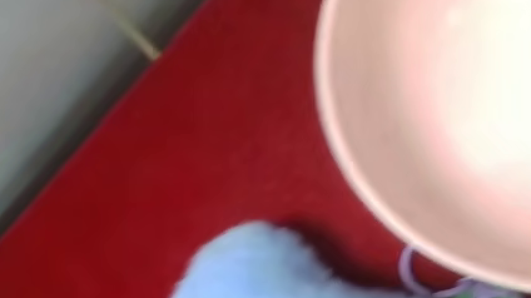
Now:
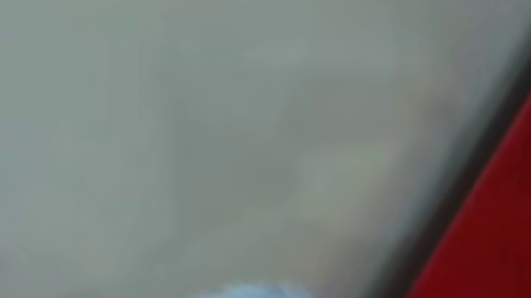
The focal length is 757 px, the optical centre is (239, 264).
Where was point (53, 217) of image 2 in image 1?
out of view
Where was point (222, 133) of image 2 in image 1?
out of view
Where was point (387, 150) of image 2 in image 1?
out of view
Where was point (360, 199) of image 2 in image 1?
out of view
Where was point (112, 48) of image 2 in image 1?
out of view
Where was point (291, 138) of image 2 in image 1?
out of view
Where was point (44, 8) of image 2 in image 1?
out of view
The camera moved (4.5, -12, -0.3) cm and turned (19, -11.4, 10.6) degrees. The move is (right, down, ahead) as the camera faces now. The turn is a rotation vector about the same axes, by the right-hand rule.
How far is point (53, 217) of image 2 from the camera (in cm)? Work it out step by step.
Same point in image 1: out of view, so can't triangulate
Depth by eye: about 35.9 cm
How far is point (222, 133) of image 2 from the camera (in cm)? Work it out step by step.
Same point in image 1: out of view, so can't triangulate
Depth by eye: about 36.3 cm
